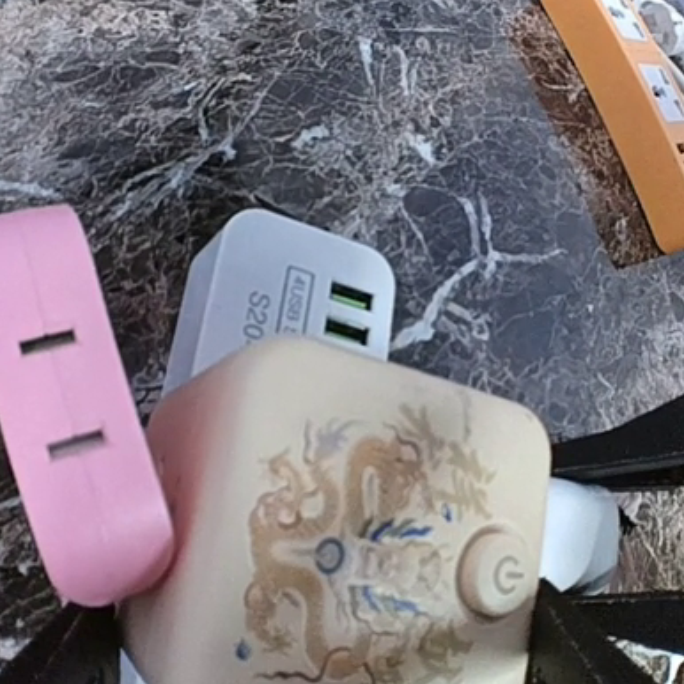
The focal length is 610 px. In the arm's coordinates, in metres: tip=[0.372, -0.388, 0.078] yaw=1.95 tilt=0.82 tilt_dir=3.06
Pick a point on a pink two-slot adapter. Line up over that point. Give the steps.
Pink two-slot adapter: pixel (93, 497)
Going straight down, the gripper lands at: (318, 622)
Error right in the image ≈ -0.039 m
Error up in the image ≈ 0.022 m
Image right, in the arm's axes = (cos(yaw), sin(yaw)) = (cos(1.95), sin(1.95)) = (-0.370, 0.929)
Image up, in the arm's axes = (-sin(yaw), cos(yaw)) = (-0.929, -0.370)
Move = error right * image right + error up * image up = -0.039 * (-0.370, 0.929) + 0.022 * (-0.929, -0.370) = (-0.006, -0.044) m
New position = tip + move = (0.372, -0.388) + (-0.006, -0.044) = (0.366, -0.432) m
Distance to move = sqrt((-0.006)^2 + (-0.044)^2) = 0.044 m
Lined up to begin with (within 0.02 m)? 0.044 >= 0.02, so no
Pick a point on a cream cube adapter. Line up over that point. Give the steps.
Cream cube adapter: pixel (357, 497)
Going straight down, the gripper lands at: (318, 622)
Error right in the image ≈ -0.006 m (measured in the arm's xy plane; from this camera angle, the point appears right of the landing spot)
Error up in the image ≈ 0.023 m
Image right, in the arm's axes = (cos(yaw), sin(yaw)) = (cos(1.95), sin(1.95)) = (-0.370, 0.929)
Image up, in the arm's axes = (-sin(yaw), cos(yaw)) = (-0.929, -0.370)
Move = error right * image right + error up * image up = -0.006 * (-0.370, 0.929) + 0.023 * (-0.929, -0.370) = (-0.019, -0.014) m
New position = tip + move = (0.372, -0.388) + (-0.019, -0.014) = (0.353, -0.402) m
Distance to move = sqrt((-0.019)^2 + (-0.014)^2) = 0.024 m
Lined up to begin with (within 0.02 m)? 0.024 >= 0.02, so no
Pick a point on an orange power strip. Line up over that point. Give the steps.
Orange power strip: pixel (612, 48)
Going straight down, the gripper lands at: (318, 622)
Error right in the image ≈ 0.190 m
Error up in the image ≈ 0.223 m
Image right, in the arm's axes = (cos(yaw), sin(yaw)) = (cos(1.95), sin(1.95)) = (-0.370, 0.929)
Image up, in the arm's axes = (-sin(yaw), cos(yaw)) = (-0.929, -0.370)
Move = error right * image right + error up * image up = 0.190 * (-0.370, 0.929) + 0.223 * (-0.929, -0.370) = (-0.277, 0.094) m
New position = tip + move = (0.372, -0.388) + (-0.277, 0.094) = (0.095, -0.294) m
Distance to move = sqrt((-0.277)^2 + 0.094^2) = 0.293 m
Lined up to begin with (within 0.02 m)? 0.293 >= 0.02, so no
